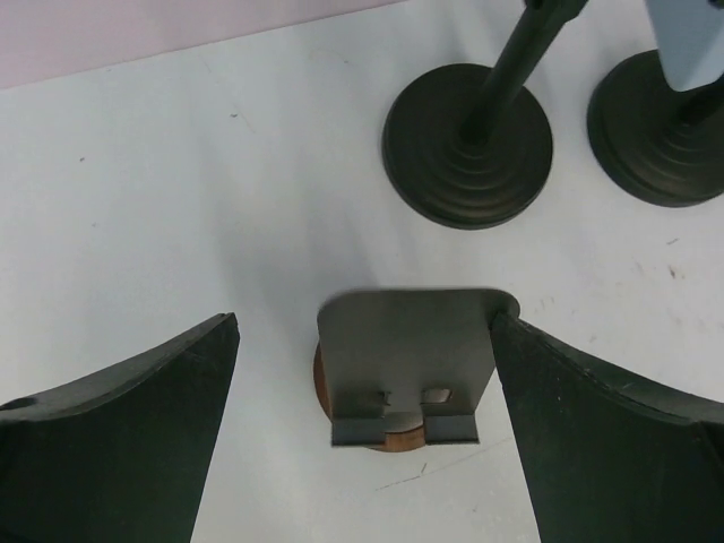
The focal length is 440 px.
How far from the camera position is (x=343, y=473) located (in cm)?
26.1

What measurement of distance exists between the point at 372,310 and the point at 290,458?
164 mm

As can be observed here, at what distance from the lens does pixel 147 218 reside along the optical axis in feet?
0.927

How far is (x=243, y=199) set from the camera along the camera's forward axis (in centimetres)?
28.8

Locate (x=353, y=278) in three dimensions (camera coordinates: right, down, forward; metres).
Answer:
(-0.009, 0.002, 0.283)

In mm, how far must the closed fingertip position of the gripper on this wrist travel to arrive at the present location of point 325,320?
14

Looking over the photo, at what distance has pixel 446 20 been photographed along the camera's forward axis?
32.2 cm

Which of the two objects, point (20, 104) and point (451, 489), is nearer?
point (451, 489)

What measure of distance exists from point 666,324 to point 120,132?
15.10 inches

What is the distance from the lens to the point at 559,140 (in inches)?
12.14

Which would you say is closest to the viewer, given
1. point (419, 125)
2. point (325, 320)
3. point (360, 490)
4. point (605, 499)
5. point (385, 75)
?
point (605, 499)

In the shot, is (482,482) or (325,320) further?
(482,482)

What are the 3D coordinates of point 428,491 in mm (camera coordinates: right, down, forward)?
(36, 129, 262)

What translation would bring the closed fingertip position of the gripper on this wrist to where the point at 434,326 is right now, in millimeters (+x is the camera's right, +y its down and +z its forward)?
(23, 0, -4)

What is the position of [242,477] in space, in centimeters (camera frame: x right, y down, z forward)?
(-7.3, 11.9, 25.7)

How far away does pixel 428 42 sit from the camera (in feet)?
1.043

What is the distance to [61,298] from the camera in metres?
0.270

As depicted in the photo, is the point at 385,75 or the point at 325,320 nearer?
the point at 325,320

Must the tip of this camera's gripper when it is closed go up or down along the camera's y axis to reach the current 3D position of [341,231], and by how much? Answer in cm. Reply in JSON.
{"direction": "up", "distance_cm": 4.5}

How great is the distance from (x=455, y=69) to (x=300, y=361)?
0.219m

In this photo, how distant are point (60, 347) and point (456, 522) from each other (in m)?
0.259

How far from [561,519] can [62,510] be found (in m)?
0.098

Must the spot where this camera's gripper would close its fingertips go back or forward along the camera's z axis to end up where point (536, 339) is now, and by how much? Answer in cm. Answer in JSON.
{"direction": "back", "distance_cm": 3.4}

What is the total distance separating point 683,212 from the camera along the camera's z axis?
304 millimetres

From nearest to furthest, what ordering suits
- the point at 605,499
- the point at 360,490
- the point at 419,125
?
1. the point at 605,499
2. the point at 360,490
3. the point at 419,125

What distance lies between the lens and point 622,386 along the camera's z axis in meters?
0.086

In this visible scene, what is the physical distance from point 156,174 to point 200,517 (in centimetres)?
21.3
